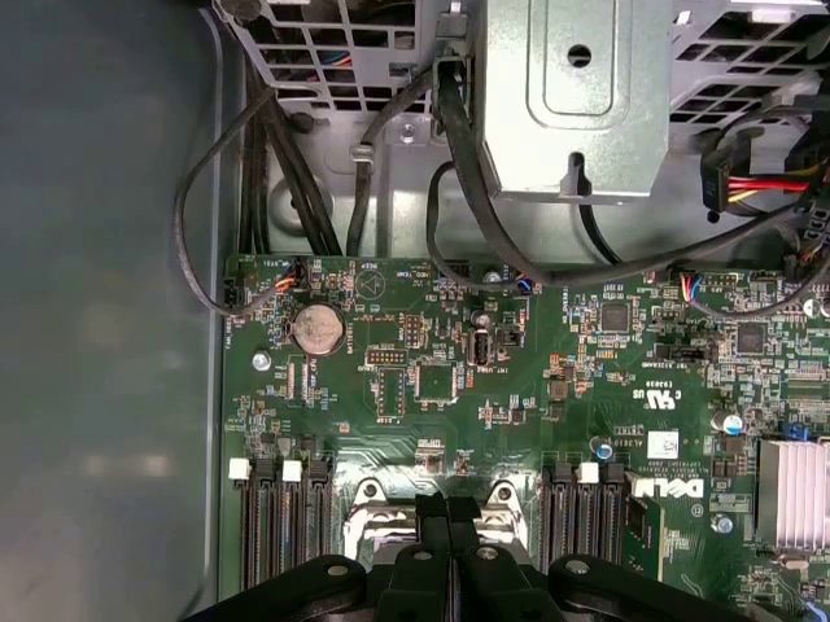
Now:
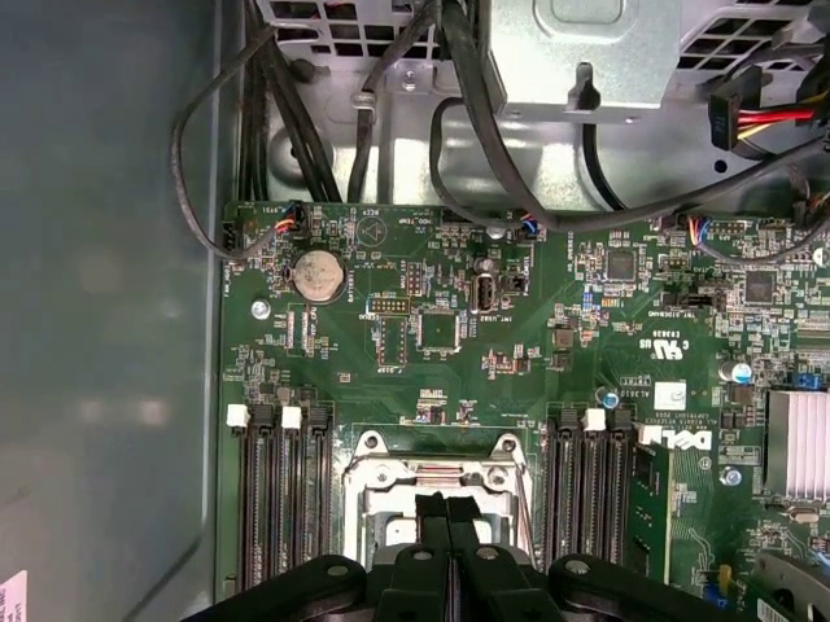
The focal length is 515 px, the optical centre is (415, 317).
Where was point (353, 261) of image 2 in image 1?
[352, 313]
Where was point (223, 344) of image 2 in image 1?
[225, 395]
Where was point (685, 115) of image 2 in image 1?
[678, 168]
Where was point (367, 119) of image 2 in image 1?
[366, 171]
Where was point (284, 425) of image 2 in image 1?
[285, 478]
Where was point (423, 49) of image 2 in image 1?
[421, 106]
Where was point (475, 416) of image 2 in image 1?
[471, 465]
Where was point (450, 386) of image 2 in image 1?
[447, 436]
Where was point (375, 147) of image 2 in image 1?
[374, 197]
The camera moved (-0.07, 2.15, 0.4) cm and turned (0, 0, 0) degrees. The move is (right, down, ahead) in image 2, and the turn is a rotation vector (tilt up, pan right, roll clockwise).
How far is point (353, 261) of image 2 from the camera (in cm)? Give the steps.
Match in image 1: (352, 313)
Lens distortion: small
With the camera's turn undone = (352, 313) rotated by (0, 0, 0) degrees = (352, 313)
Disparity in y = 313 - 261 = 52 px
Pixels from centre = 313 - 317 = -4 px
Depth = (focal length · move down - pixels from centre · move ahead) / disparity = (515 · 2.15 - (-4) · 0.4) / 52 = (1107.25 - (-1.6)) / 52 = 1108.85 / 52 = 21.3 cm
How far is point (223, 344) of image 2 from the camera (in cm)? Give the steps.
Match in image 1: (225, 395)
Lens distortion: small
With the camera's turn undone = (225, 395) rotated by (0, 0, 0) degrees = (225, 395)
Disparity in y = 395 - 344 = 51 px
Pixels from centre = 395 - 317 = 78 px
Depth = (focal length · move down - pixels from centre · move ahead) / disparity = (515 · 2.15 - 78 · 0.4) / 51 = (1107.25 - 31.2) / 51 = 1076.05 / 51 = 21.1 cm
